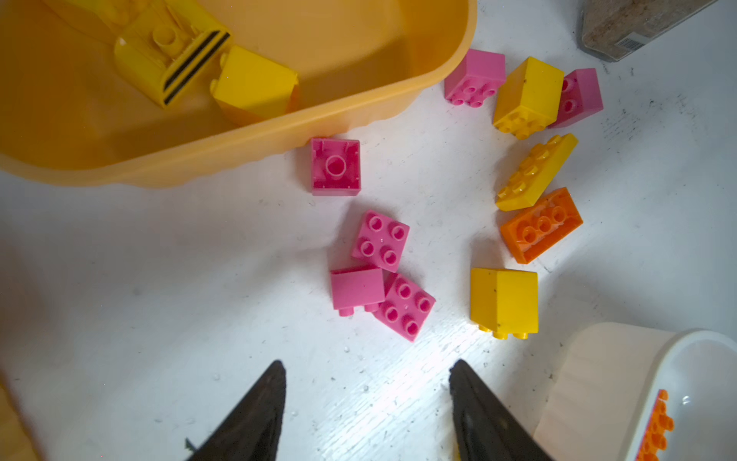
If I'm looking through this camera, how far away is the point at (595, 348) in cm? Answer: 19.4
Estimate depth: the point at (75, 301). In cm, please. Answer: 15.5
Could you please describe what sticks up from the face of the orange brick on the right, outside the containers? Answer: Round raised studs
closer to camera: the point at (470, 299) or the table @ (159, 279)? Answer: table @ (159, 279)
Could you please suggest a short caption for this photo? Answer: Toy bricks scattered on a white surface
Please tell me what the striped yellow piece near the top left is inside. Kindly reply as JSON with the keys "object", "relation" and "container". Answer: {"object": "striped yellow piece", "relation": "in", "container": "yellow-orange tub"}
depth of the yellow tub @ (278, 131)
In cm, please. Answer: 12.2
